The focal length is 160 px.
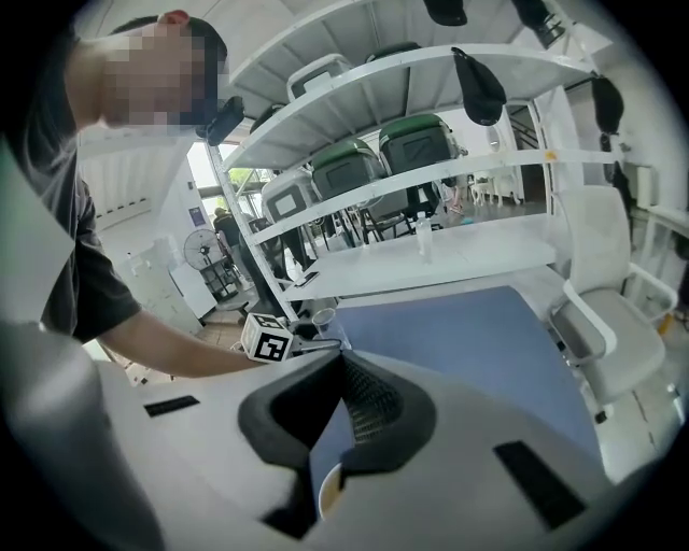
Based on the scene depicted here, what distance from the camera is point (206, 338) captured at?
6.576 ft

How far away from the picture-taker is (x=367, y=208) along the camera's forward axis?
1396 mm

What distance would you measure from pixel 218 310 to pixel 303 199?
3094mm

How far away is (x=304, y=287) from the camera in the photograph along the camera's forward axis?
88.9 centimetres

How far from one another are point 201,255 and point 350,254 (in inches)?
127.28

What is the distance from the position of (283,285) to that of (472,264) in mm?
1007

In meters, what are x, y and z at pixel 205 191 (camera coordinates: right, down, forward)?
(-3.678, -2.128, 3.212)

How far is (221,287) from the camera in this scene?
2.96 meters

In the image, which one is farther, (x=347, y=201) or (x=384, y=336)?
(x=347, y=201)

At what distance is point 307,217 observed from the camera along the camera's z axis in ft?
2.09

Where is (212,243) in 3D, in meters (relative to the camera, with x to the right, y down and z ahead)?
(-2.849, -0.609, 2.898)

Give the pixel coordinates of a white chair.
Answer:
[603, 322]

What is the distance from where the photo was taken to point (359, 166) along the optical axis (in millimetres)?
602

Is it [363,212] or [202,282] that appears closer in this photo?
[363,212]

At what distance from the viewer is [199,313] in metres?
2.42

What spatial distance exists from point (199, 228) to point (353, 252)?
150.22 inches

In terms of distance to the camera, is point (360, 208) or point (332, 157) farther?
point (360, 208)

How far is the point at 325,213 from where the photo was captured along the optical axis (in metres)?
0.61
